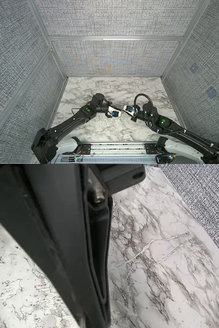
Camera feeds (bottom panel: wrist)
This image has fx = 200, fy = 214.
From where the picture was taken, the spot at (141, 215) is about 57.4 centimeters away.
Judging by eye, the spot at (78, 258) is 8.5 centimeters from the camera.
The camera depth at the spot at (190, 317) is 40.5 centimeters.
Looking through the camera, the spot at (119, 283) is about 40.1 centimeters away.
